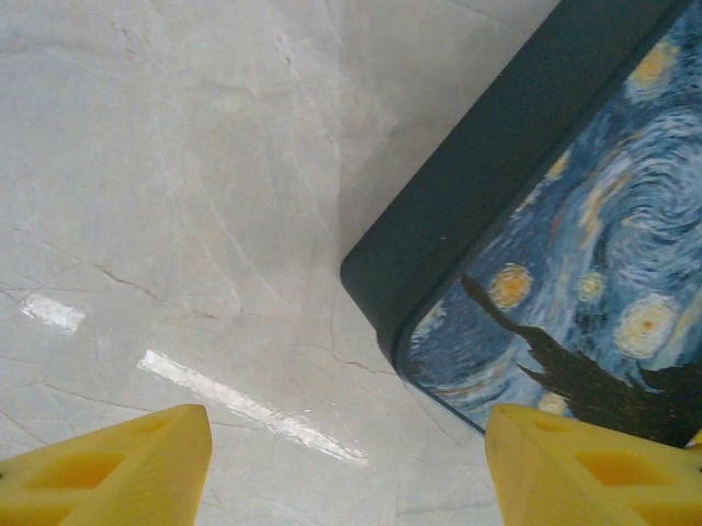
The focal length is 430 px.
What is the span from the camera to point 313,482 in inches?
8.49

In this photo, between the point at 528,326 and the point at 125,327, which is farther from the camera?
the point at 125,327

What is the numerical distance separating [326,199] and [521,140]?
0.079 m

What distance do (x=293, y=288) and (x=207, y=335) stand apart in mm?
41

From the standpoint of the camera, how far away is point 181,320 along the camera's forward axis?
0.178m

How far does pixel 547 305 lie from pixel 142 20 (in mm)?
164

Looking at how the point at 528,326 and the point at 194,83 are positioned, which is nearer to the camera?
the point at 528,326

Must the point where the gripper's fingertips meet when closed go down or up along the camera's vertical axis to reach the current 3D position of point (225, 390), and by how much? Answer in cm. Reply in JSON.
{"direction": "down", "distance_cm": 2.1}

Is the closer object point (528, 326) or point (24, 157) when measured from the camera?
point (528, 326)

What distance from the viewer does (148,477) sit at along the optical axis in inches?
2.62

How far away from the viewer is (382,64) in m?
0.170

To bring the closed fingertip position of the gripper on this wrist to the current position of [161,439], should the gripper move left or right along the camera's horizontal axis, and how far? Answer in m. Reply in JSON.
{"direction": "left", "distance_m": 0.032}

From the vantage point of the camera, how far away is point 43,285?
163 mm

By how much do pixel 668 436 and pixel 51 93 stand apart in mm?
251

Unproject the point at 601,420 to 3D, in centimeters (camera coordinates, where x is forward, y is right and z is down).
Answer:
(14.5, 8.8, 5.3)

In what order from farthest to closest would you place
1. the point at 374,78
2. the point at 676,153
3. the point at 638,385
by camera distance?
1. the point at 374,78
2. the point at 638,385
3. the point at 676,153

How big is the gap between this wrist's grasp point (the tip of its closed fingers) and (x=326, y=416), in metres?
0.121

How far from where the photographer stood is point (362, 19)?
164 mm

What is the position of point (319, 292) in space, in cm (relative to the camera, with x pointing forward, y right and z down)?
(18.9, -1.1, 1.2)

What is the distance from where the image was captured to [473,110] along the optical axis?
17.9 cm

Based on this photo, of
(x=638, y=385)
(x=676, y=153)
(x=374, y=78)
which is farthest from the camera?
(x=374, y=78)

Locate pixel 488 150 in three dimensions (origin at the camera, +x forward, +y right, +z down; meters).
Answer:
(0.143, 0.048, -0.038)

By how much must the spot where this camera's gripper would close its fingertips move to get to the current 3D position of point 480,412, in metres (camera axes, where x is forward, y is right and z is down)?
(0.039, 0.041, 0.011)

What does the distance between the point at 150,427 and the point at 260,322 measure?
0.356ft

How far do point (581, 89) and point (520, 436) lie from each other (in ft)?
0.324

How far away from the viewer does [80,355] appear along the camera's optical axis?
0.173 meters

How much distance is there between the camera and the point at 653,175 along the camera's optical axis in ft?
0.406
